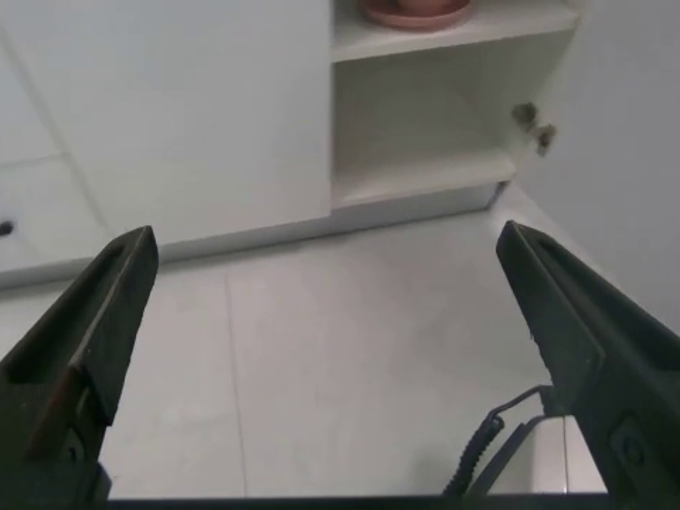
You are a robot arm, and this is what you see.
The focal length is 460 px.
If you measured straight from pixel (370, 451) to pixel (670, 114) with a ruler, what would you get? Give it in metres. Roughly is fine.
approx 0.62 metres

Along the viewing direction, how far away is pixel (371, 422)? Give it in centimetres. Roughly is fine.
Estimated at 74 centimetres.

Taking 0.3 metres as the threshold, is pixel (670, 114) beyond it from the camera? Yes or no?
yes

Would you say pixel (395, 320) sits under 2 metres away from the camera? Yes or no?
yes

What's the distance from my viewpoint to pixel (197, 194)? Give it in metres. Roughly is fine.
Pixel (197, 194) sits about 0.75 metres away.

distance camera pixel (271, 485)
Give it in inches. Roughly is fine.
Roughly 26 inches.

